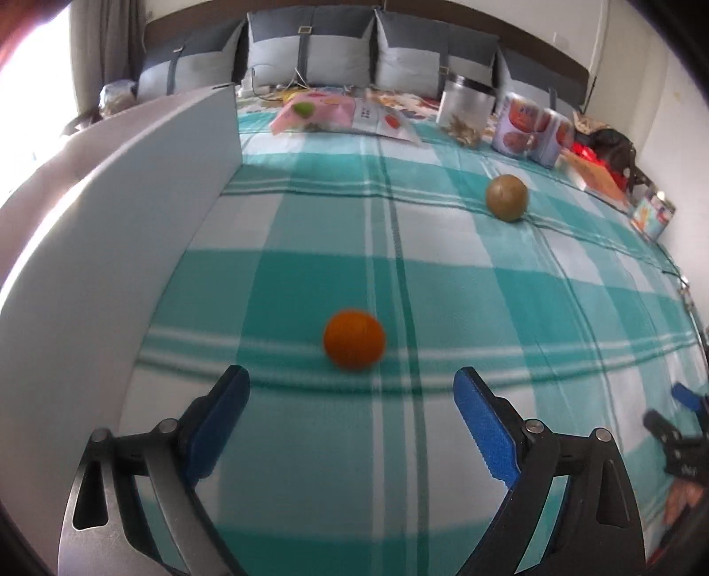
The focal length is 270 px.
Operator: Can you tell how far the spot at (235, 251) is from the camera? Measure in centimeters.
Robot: about 19.0 cm
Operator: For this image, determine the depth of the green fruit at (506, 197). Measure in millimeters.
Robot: about 229 mm
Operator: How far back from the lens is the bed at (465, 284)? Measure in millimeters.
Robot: about 189 mm
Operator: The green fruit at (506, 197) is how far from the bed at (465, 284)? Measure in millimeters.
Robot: about 120 mm
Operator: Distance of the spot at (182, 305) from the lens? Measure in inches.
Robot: about 6.2 in
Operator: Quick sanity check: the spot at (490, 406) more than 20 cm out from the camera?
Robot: nope
